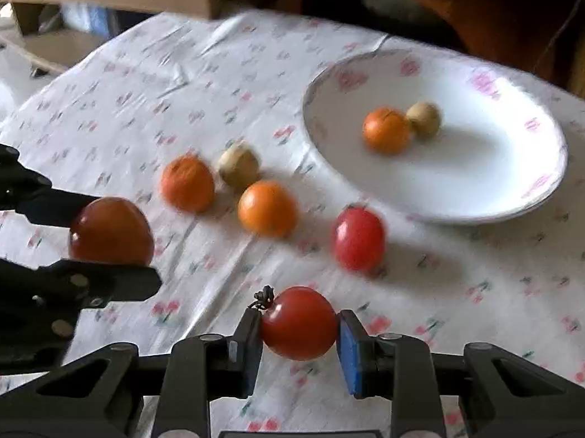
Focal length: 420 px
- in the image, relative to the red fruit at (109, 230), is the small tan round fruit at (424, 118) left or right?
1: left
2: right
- 2
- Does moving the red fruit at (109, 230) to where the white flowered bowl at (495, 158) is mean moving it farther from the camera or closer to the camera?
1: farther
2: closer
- 1
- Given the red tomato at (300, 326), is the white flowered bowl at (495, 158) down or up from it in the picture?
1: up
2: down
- 1
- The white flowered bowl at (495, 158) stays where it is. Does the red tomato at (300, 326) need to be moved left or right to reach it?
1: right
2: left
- 1
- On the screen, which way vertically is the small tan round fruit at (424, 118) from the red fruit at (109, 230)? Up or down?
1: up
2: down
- 1
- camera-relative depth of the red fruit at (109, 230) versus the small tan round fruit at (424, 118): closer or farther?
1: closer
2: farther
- 1
